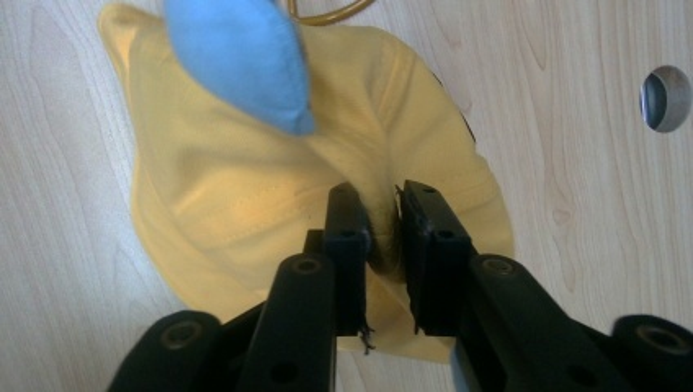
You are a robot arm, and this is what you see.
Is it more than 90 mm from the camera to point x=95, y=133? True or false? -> True
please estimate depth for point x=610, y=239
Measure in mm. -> 271
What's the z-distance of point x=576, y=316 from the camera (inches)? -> 10.6
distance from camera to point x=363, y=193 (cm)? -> 10.0
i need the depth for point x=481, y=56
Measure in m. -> 0.233
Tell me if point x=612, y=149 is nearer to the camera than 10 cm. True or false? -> False
